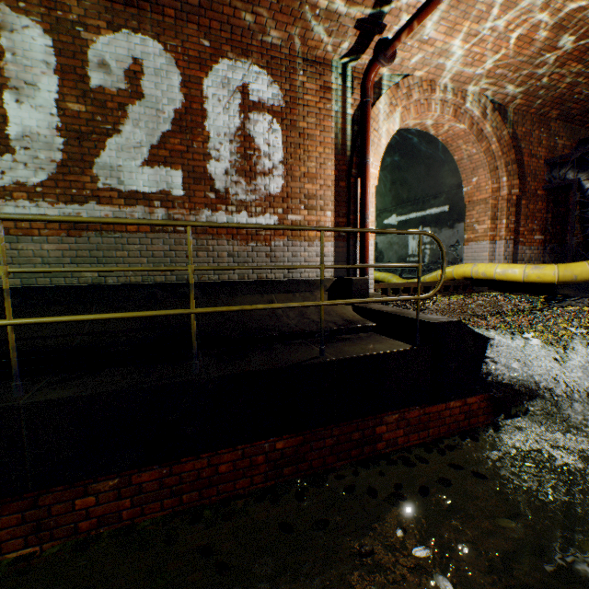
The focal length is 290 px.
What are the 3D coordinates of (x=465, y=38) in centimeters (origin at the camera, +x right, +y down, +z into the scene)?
(284, -426, 489)

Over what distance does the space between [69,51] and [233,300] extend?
3.87 meters

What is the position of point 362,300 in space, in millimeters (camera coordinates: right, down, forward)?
(726, 64, 3160)

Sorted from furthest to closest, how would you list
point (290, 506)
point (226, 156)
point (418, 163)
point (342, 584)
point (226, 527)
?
point (418, 163) > point (226, 156) > point (342, 584) > point (290, 506) > point (226, 527)

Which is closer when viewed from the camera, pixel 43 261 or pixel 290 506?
pixel 290 506

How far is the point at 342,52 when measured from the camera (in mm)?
4965

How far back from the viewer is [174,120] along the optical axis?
432 centimetres

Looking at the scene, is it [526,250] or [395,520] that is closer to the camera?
[395,520]

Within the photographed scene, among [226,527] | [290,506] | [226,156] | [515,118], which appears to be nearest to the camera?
[226,527]

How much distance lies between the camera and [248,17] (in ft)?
14.0

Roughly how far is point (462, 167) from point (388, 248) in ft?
14.3

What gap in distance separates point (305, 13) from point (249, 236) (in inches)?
130

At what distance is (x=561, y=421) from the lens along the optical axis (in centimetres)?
495

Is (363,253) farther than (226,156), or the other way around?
(363,253)

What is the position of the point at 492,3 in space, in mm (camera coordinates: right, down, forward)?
(2917, -4285, 4332)

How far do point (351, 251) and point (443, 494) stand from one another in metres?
3.86

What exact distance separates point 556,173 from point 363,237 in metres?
5.72

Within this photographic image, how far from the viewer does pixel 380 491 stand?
342 centimetres

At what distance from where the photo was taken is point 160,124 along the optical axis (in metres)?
4.27

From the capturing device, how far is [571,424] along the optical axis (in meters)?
5.02

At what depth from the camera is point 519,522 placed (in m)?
4.77

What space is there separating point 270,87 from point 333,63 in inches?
51.8

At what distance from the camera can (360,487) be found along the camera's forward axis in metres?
3.31
